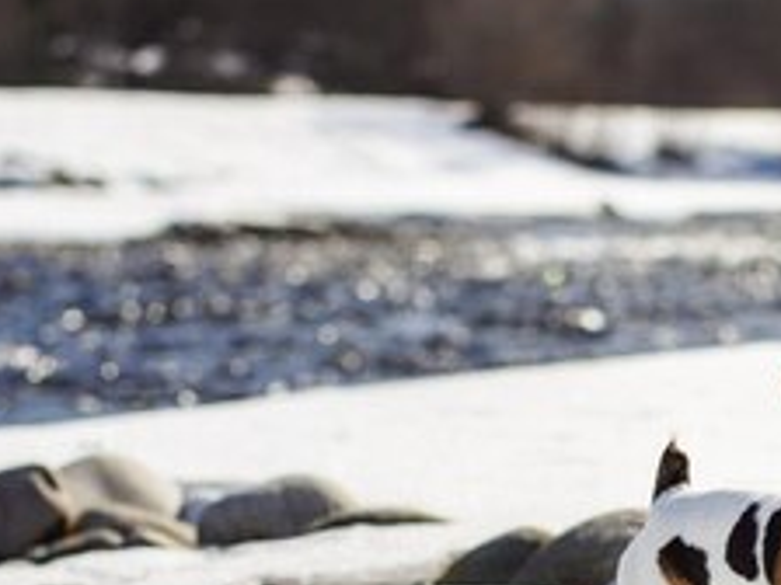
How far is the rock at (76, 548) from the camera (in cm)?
899.2
